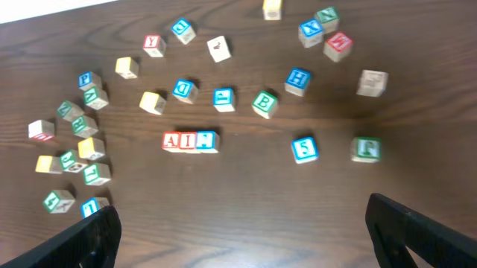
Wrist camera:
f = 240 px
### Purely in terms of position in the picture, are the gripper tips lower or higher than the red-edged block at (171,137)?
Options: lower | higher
lower

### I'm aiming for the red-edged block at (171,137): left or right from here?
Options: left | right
left

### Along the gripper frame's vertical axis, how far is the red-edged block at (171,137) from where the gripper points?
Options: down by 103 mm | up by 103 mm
down by 103 mm

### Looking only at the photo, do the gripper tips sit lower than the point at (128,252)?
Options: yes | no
no

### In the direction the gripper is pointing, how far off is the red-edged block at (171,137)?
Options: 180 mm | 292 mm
292 mm

